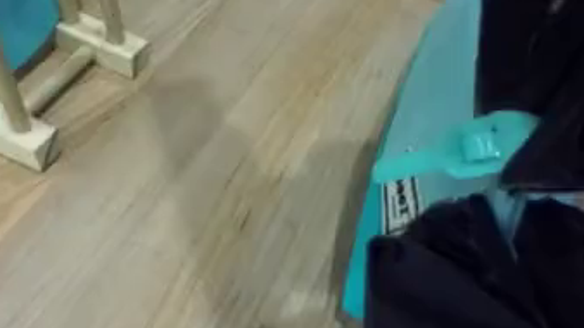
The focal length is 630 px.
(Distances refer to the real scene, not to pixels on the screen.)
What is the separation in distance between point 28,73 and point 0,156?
4.6 centimetres

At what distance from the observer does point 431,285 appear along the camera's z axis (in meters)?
0.146

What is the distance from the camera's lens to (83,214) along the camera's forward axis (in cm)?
28.0

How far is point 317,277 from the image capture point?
27.1 centimetres

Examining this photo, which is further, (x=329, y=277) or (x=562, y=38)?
(x=329, y=277)

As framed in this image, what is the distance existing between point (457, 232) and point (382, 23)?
23.3 cm

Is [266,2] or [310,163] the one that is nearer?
[310,163]

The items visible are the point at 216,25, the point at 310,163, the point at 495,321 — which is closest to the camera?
the point at 495,321

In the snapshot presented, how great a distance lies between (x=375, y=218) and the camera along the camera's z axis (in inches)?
10.93

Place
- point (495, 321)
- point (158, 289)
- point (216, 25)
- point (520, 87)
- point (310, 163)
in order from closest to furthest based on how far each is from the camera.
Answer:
point (495, 321)
point (520, 87)
point (158, 289)
point (310, 163)
point (216, 25)

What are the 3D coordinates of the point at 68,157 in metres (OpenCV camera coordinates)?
(-0.100, -0.003, 0.296)

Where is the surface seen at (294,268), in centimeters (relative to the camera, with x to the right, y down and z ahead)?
(0.2, 4.5, 27.3)

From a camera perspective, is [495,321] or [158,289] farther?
[158,289]

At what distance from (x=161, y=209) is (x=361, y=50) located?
0.487 feet

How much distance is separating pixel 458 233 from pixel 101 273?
0.519ft

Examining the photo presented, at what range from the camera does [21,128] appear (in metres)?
0.279

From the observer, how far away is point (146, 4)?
362mm

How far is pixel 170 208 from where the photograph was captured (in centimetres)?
28.5

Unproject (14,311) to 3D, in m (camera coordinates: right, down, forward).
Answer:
(-0.105, 0.056, 0.252)

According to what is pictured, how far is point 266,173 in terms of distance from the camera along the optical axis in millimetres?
301

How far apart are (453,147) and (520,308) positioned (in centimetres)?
5.8

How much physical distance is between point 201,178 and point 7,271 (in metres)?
0.086

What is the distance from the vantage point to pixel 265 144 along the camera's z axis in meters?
0.311
